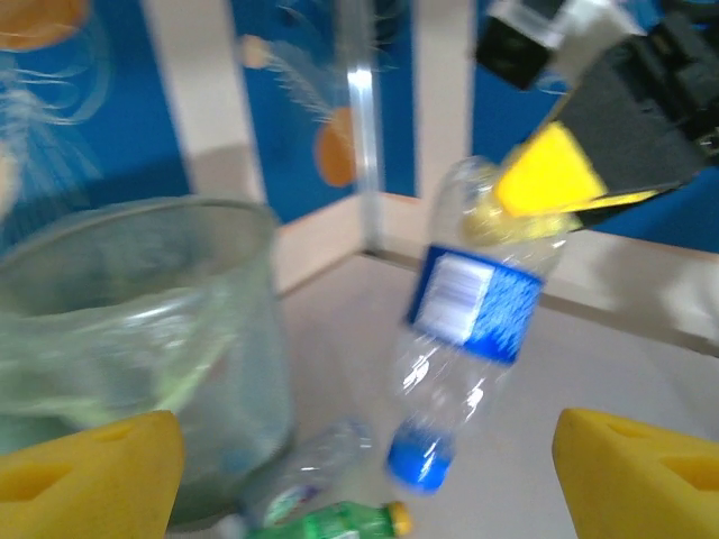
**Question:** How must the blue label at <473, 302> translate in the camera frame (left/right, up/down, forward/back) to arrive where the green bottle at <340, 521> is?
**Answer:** 6.5 centimeters left, 21.3 centimeters down, 20.6 centimeters forward

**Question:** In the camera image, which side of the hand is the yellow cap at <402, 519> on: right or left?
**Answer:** right

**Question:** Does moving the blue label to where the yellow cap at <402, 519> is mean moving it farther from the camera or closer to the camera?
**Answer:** farther

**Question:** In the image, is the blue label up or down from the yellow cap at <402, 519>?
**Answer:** up

